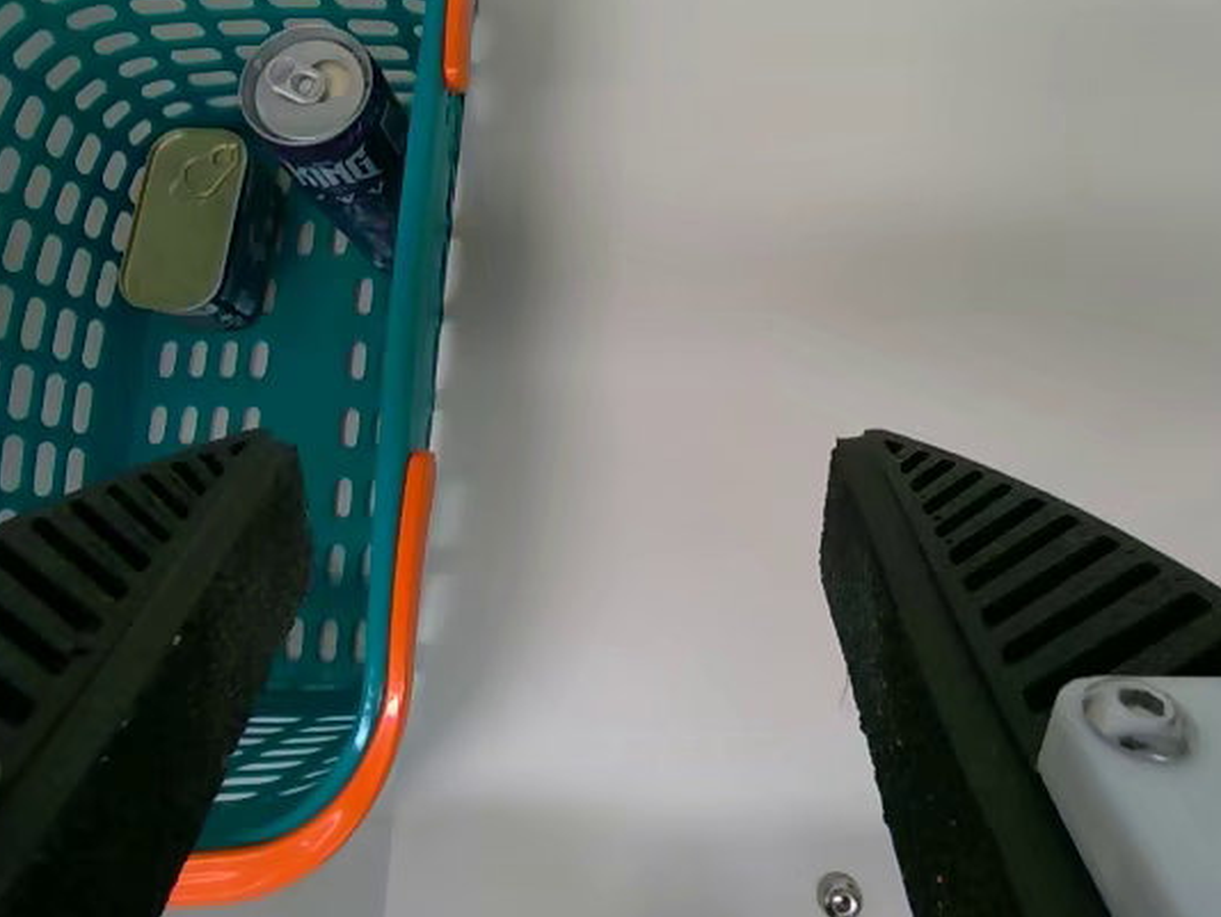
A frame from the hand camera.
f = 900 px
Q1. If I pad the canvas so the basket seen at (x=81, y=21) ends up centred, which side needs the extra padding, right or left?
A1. Left

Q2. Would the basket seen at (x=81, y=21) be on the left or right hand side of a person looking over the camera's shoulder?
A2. Left

